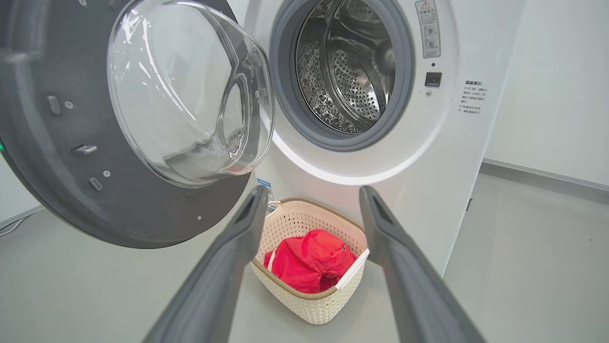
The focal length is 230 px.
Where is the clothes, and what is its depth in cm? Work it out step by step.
Position in the image: (309, 259)
Edges: (288, 284), (330, 233)
Span in the image = √((330 - 288)² + (284 - 233)²) = 66 px
Real span ≈ 12.7 cm
Depth = focal length × real span / span in the image = 230 × 12.7 / 66 = 44.3 cm
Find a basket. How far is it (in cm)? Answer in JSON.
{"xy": [309, 305], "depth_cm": 37.0}
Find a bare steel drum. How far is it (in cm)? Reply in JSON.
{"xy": [352, 71], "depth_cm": 37.6}
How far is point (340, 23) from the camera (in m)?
0.339
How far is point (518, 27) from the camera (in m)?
0.228
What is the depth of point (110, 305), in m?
0.511
